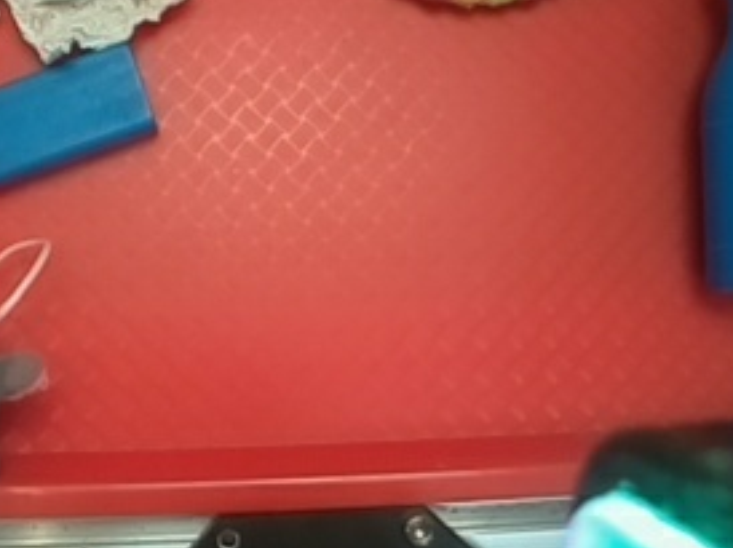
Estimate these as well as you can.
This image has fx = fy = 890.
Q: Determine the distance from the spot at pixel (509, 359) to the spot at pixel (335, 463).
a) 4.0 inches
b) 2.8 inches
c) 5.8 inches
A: b
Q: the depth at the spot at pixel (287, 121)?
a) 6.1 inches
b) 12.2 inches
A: b
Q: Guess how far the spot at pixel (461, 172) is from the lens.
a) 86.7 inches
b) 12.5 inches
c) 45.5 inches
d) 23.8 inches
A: b
